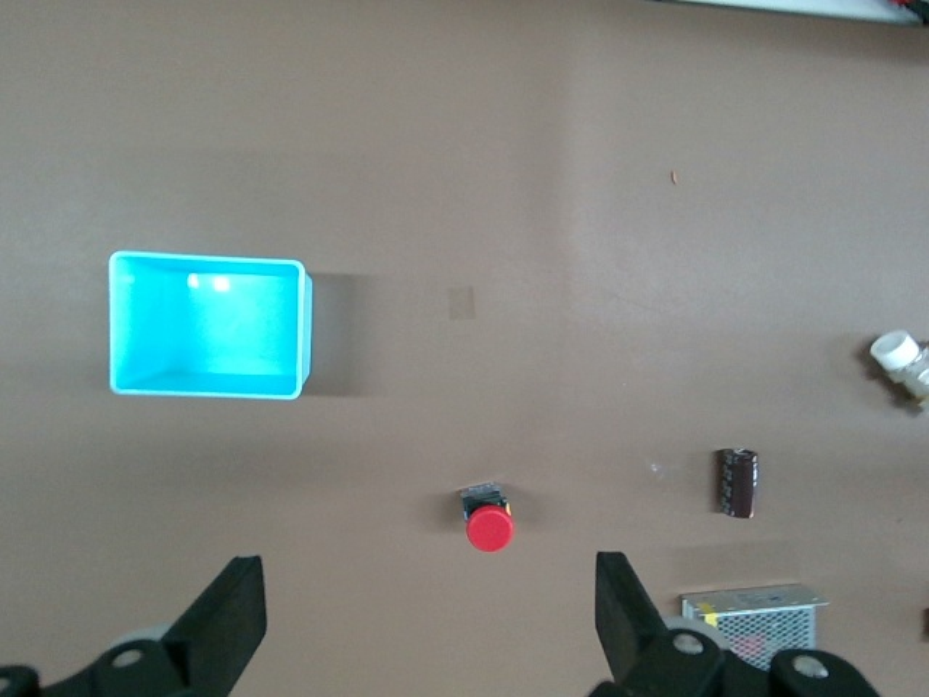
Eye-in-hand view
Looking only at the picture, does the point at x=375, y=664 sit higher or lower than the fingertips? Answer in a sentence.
In the picture, the point at x=375, y=664 appears lower than the fingertips.
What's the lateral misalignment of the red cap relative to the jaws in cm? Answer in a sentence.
Measured sideways from the fingers, the position of the red cap is 2.6 cm to the right.
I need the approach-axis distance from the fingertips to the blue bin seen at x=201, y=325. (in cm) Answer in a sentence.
Ignoring sideways offset, the blue bin is ahead of the fingertips along the tool axis by 34.1 cm.
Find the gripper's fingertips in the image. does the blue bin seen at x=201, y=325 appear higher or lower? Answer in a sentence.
The blue bin seen at x=201, y=325 is higher in the image.
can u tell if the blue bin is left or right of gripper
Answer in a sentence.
To reach the blue bin, the hand has to go left.
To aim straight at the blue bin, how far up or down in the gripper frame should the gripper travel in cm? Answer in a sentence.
The up/down offset of the blue bin from the tool axis, in the tool frame, is 5.8 cm up.
